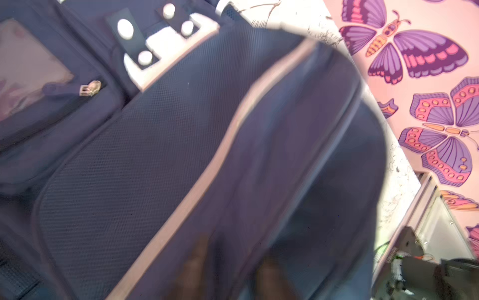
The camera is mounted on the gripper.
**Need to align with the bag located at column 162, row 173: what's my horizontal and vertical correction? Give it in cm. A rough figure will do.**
left: 5, up: 1

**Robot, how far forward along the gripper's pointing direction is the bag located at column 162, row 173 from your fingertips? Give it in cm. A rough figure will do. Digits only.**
5

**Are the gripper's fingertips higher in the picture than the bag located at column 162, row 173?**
no

